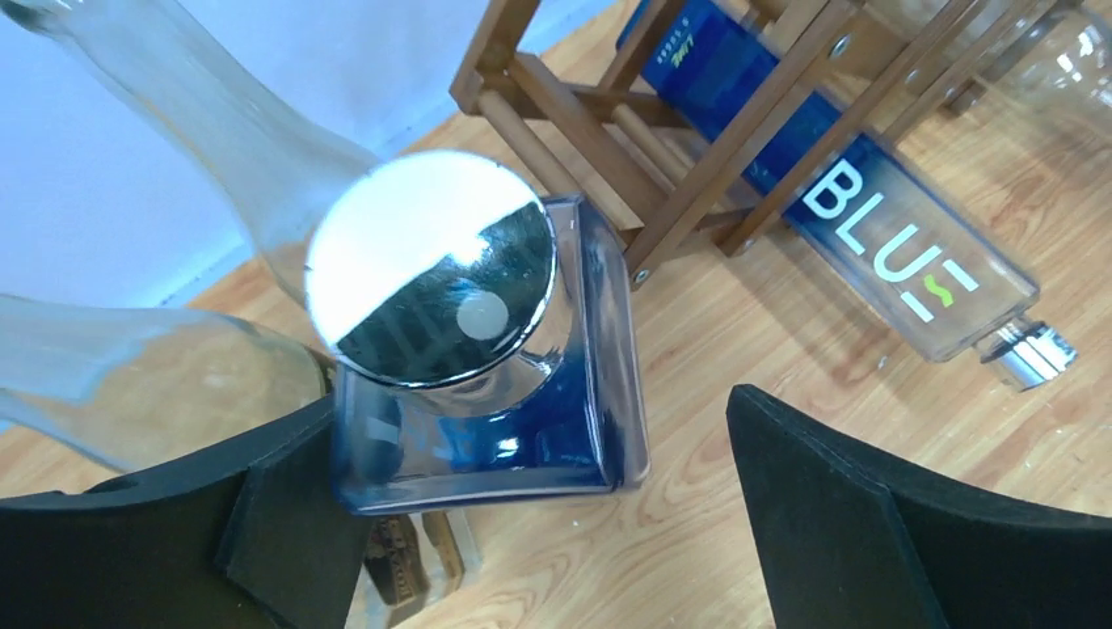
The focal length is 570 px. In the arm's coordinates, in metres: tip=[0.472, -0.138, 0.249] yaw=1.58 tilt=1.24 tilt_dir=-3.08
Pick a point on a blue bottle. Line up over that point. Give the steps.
Blue bottle: pixel (468, 285)
Where the gripper would land: (563, 390)
Offset right in the picture ~ -0.002 m
Offset up in the picture ~ -0.003 m
Picture right, in the arm's axes = (cos(yaw), sin(yaw)) = (cos(1.58), sin(1.58)) = (-0.009, 1.000)
Picture up, in the arm's axes = (-sin(yaw), cos(yaw)) = (-1.000, -0.009)
Move = offset right * picture right + offset up * picture up = -0.002 * (-0.009, 1.000) + (-0.003) * (-1.000, -0.009) = (0.003, -0.002) m
New position = tip + move = (0.472, -0.138) + (0.003, -0.002) = (0.475, -0.140) m
Length of the move = sqrt(0.003**2 + (-0.002)**2) = 0.004 m
Lined up already (within 0.02 m)? 0.004 < 0.02, so yes
